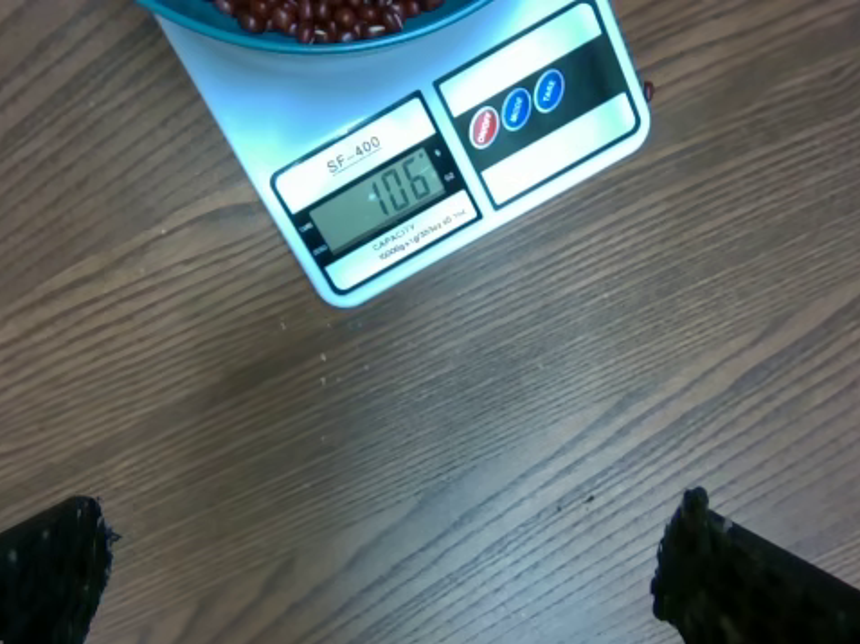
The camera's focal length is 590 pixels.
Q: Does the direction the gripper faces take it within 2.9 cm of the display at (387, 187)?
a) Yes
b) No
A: a
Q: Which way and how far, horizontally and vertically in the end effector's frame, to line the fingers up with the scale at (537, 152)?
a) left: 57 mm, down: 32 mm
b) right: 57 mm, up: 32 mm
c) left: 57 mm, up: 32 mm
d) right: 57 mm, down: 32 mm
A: b
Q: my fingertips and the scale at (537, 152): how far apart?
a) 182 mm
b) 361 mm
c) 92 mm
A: a
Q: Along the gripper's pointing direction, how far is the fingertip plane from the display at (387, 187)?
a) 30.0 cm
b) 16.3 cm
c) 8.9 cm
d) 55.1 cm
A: b
